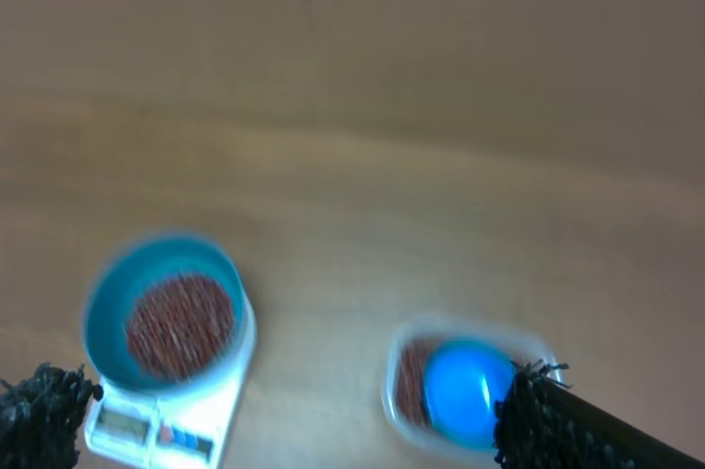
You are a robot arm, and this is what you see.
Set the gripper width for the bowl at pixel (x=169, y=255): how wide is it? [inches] approx. 6.4 in
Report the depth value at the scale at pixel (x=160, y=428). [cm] approx. 46.1 cm
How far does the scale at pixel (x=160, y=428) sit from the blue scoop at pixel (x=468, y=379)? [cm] approx. 32.6 cm
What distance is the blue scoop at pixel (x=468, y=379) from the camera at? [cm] approx. 43.3 cm
